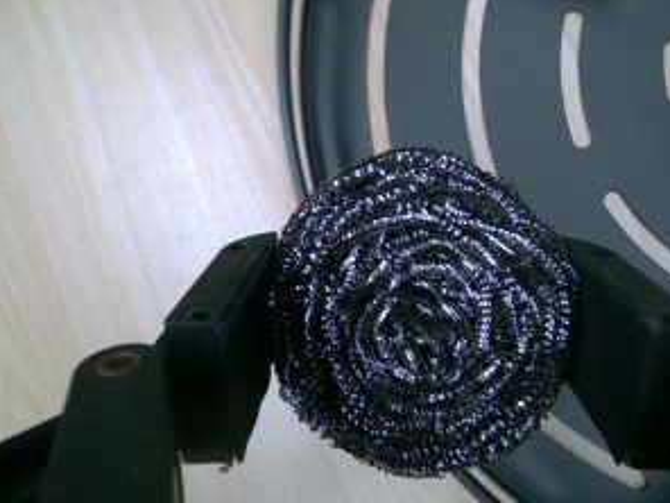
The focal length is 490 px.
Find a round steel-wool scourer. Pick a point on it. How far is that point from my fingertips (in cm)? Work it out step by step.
Where the fingertips would meet: pixel (402, 259), depth ~ 11.2 cm
Round steel-wool scourer: pixel (426, 277), depth ~ 7.3 cm
Forward = object depth - fingertip depth = 7.3 - 11.2 = -3.9 cm
Right of the fingertips ~ 0.1 cm
Down from the fingertips ~ 0.0 cm
Total distance = sqrt(forward**2 + right**2 + down**2) = sqrt((-3.9)**2 + 0.1**2 + 0.0**2) = 3.9 cm
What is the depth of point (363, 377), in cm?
7.3
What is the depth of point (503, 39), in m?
0.205
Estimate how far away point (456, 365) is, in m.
0.072
